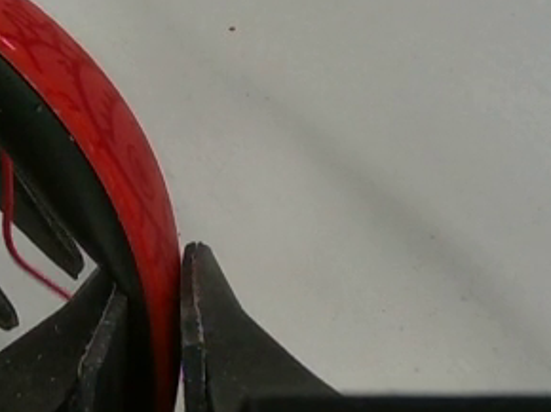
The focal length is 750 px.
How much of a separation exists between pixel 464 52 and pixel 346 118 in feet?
0.285

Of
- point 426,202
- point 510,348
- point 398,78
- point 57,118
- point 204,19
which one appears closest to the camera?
point 57,118

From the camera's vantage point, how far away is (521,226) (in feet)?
1.442

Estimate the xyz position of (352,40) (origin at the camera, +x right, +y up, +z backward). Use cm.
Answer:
(5.1, 11.2, -50.8)

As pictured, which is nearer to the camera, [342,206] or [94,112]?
[94,112]

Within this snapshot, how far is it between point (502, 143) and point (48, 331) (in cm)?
40.4

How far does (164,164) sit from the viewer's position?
0.498 metres

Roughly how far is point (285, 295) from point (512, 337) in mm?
126

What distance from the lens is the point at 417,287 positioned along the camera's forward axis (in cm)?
43.7

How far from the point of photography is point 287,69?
1.671 ft

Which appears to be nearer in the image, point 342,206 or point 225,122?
point 342,206

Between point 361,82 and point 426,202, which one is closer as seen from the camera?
point 426,202

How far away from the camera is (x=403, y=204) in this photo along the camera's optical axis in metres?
0.458

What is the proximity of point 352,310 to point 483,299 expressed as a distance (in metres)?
0.072

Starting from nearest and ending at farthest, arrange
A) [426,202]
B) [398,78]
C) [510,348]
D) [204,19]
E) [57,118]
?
[57,118], [510,348], [426,202], [398,78], [204,19]

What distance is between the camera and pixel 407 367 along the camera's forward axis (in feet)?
1.379

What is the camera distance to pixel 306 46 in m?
0.514

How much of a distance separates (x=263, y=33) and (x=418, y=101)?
4.79 inches

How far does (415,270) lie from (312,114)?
123 millimetres

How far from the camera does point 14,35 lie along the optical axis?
10.4 centimetres

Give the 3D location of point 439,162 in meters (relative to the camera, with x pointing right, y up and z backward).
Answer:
(0.099, 0.027, -0.464)

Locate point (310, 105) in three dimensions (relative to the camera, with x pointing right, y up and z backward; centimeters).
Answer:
(2.2, 6.7, -49.6)

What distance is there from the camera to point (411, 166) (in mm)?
466
